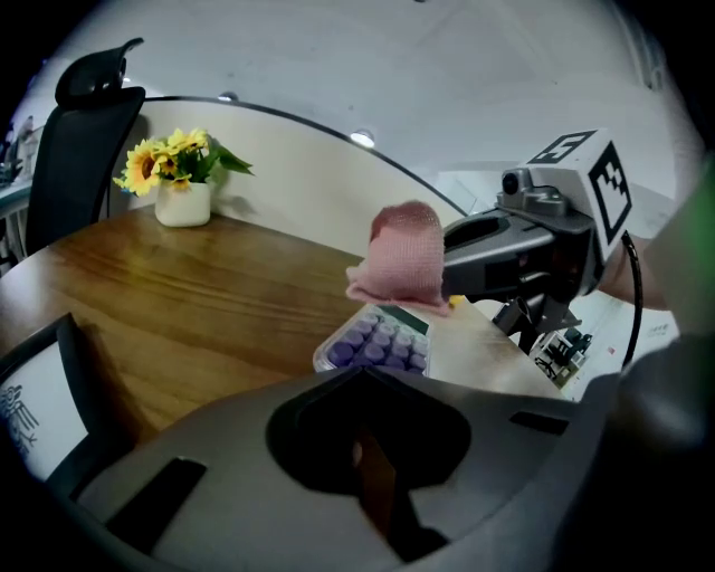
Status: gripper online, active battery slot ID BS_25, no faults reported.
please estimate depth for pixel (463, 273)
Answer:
3.8in
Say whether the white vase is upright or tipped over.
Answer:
upright
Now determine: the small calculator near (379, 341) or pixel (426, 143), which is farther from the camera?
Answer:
pixel (426, 143)
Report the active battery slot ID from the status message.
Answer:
The active battery slot ID is BS_25.
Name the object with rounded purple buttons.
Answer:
a calculator
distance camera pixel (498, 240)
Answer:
3.5in
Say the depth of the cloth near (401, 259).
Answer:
3.6in
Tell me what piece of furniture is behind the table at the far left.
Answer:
a black office chair
